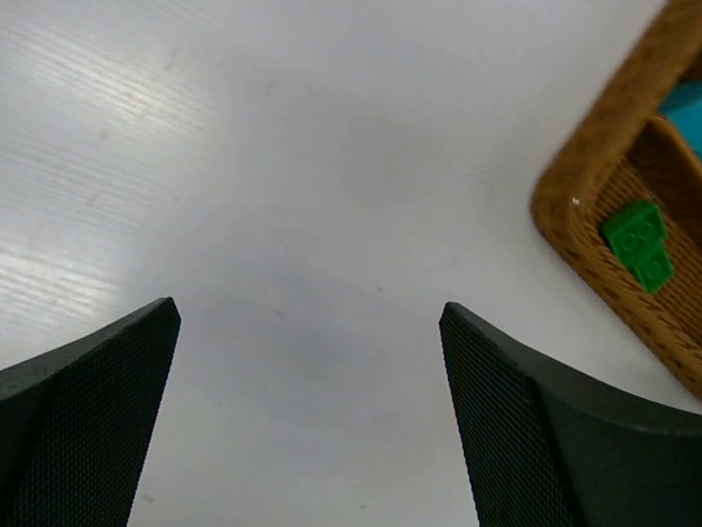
Query: Can you tell how far the green lego seen at x=639, y=242 is from the camera?
Result: 0.402 meters
Query: If you stretched a string from the spot at x=552, y=115 straight to the spot at x=181, y=175, how long would it be?
Result: 0.282 meters
Query: Does the camera see the spot at x=181, y=175 from a shorter distance than the spot at x=539, y=36? True or false?
Result: true
Query: Give an estimate of the distance between the spot at x=259, y=246 and the green lego seen at x=639, y=242.
Result: 0.292 meters
Query: From the camera, how far is the spot at x=552, y=115?
Result: 0.396 meters
Query: Is the spot at x=259, y=246 at less than 0.15 meters from the camera? True or false?
Result: false
